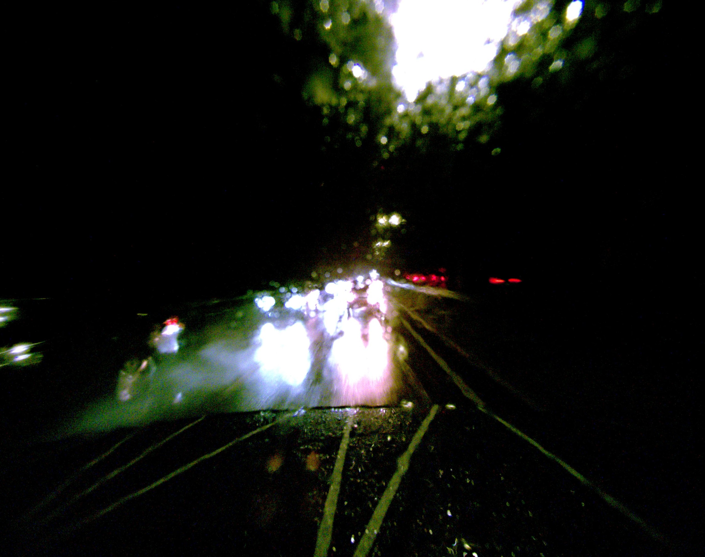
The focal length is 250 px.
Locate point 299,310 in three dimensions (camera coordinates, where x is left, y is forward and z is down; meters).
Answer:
(2.32, 10.55, 1.26)

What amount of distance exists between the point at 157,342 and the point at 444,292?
9.95 m

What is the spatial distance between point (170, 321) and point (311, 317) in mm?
7717

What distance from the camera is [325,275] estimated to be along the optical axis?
3089 inches

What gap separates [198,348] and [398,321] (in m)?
6.86

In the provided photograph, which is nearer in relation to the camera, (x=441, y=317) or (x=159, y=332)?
(x=159, y=332)

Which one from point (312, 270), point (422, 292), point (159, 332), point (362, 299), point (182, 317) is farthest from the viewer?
point (312, 270)

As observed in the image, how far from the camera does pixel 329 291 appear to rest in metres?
21.6

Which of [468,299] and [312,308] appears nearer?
[468,299]

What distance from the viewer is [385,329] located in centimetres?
782

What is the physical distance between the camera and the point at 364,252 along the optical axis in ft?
38.3

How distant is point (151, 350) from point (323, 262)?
182 ft

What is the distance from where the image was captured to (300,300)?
10.9 meters

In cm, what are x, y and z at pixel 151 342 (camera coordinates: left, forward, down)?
(239, 293, 72)

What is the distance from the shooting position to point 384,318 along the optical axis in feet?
31.8

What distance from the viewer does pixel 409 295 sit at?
16.7 meters

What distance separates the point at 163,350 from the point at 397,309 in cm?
994

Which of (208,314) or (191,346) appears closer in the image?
(191,346)

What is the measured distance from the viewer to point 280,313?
10.3 metres

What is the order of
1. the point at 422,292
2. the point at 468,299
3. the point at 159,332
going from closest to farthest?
the point at 159,332 → the point at 468,299 → the point at 422,292

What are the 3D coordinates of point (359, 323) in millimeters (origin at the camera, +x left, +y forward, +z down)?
(-266, 11125, 1883)

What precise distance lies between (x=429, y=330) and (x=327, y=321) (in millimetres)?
4202

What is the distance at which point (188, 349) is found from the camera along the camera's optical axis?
3.18 meters
